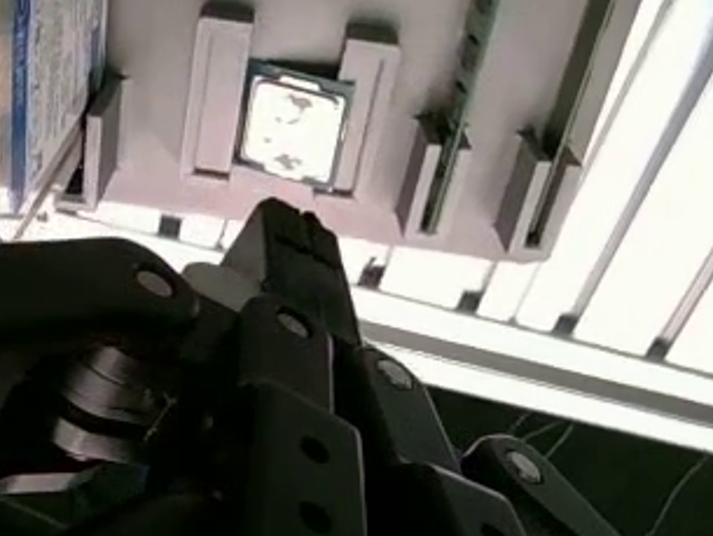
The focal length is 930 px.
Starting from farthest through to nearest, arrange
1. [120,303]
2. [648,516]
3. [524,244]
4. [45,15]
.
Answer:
[648,516], [524,244], [45,15], [120,303]

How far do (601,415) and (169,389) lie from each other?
0.318 metres

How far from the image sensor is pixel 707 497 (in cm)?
152.7

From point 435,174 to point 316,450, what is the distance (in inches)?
8.85

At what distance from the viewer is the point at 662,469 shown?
4.957 feet

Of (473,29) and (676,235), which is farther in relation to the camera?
(676,235)

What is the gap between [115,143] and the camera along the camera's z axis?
31.3cm

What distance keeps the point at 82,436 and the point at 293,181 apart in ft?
0.752

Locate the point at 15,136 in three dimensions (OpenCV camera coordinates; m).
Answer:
(-0.075, -0.029, 0.198)

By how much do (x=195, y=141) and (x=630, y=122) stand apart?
0.151m

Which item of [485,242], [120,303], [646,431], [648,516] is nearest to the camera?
[120,303]

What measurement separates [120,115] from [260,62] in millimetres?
52

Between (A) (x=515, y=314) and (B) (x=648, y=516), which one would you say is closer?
(A) (x=515, y=314)

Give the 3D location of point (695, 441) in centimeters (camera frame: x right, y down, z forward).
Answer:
(14.2, 7.4, 41.2)

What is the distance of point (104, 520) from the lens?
8.1 cm

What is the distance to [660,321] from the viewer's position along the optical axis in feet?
1.254

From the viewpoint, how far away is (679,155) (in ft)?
1.146

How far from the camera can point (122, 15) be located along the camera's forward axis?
300 mm

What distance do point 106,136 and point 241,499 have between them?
0.231 meters

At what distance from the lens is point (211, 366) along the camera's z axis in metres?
0.113

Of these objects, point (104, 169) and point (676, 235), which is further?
point (676, 235)

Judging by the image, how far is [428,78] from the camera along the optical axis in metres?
0.319

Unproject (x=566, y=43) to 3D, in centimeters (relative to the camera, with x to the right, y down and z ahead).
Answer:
(6.7, -7.2, 31.8)
